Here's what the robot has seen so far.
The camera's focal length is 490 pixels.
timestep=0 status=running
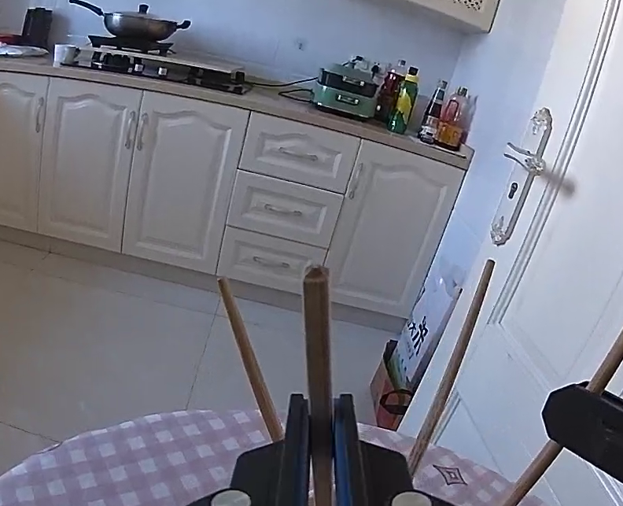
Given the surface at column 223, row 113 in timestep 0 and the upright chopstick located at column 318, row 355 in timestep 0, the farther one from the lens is the surface at column 223, row 113 in timestep 0.
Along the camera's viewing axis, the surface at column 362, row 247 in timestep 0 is 1.87 m out.
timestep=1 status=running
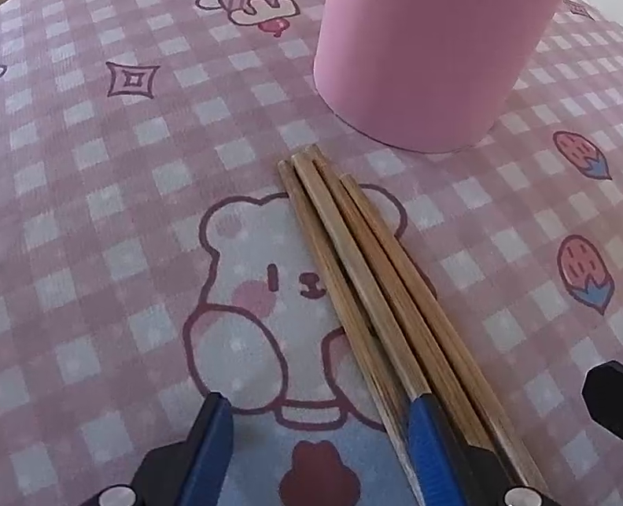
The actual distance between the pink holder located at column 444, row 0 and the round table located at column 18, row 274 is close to 0.15 m.
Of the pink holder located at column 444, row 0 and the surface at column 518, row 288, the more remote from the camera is the surface at column 518, row 288.
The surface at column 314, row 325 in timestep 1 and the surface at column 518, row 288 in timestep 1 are 0.07 m apart.
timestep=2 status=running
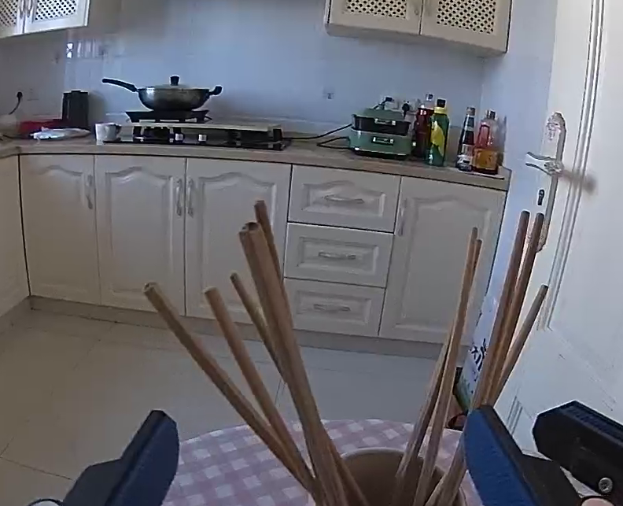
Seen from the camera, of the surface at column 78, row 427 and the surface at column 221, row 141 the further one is the surface at column 221, row 141.
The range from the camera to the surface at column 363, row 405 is 1.61 m.
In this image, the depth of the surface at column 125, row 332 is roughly 1.93 m.
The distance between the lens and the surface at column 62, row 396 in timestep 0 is 1.20 m.
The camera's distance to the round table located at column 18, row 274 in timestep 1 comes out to 0.13 m.
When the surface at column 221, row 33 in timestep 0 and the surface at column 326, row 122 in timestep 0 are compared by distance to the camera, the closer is the surface at column 326, row 122 in timestep 0.
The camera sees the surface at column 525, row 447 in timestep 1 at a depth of 0.13 m.
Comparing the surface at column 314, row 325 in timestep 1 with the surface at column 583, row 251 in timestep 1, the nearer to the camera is the surface at column 314, row 325 in timestep 1.
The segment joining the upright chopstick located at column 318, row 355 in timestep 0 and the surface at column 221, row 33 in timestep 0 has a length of 2.21 m.
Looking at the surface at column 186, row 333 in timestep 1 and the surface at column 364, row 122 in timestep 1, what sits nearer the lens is the surface at column 186, row 333 in timestep 1.
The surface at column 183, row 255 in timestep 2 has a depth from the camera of 1.91 m.
